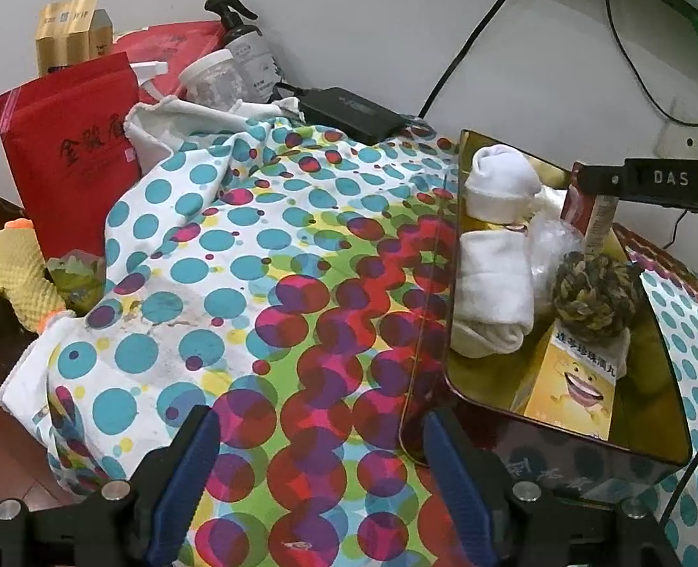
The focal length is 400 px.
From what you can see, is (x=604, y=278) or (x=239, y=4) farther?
(x=239, y=4)

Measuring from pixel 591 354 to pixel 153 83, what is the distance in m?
0.47

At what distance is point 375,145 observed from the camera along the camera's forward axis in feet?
1.40

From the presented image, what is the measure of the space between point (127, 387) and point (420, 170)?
34.9 centimetres

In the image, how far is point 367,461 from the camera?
0.17m

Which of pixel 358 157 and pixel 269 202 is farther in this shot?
pixel 358 157

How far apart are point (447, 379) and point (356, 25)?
0.48 meters

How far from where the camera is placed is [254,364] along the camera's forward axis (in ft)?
0.64

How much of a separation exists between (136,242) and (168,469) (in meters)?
0.26

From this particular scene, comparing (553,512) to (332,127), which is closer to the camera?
(553,512)

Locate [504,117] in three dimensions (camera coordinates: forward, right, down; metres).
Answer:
(0.455, 0.205, -0.216)

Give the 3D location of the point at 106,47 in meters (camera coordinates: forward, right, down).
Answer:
(0.328, -0.268, -0.276)

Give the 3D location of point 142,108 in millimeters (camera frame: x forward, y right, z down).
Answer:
(326, -201, -178)

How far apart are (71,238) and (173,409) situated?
23.8 cm

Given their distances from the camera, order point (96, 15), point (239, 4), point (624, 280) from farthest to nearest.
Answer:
point (239, 4) > point (96, 15) > point (624, 280)

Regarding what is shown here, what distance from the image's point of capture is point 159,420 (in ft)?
0.53

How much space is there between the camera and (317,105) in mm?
435

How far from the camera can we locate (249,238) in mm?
271

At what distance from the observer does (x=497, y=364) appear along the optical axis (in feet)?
0.73

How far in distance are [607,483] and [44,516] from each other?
0.734ft

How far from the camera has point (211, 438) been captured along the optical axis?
0.320 feet

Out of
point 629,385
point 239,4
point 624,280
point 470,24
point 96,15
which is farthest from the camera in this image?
point 239,4

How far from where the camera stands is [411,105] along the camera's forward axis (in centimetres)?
49.1
